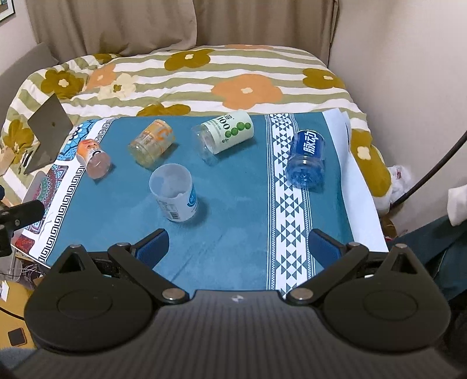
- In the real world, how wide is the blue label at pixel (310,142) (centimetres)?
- About 5.7 centimetres across.
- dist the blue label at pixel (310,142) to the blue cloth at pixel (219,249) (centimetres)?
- It comes to 22.4 centimetres.
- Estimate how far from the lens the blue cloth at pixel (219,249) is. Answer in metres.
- About 0.307 metres from the camera.
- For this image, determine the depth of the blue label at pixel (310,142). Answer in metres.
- Somewhere near 0.346 metres.
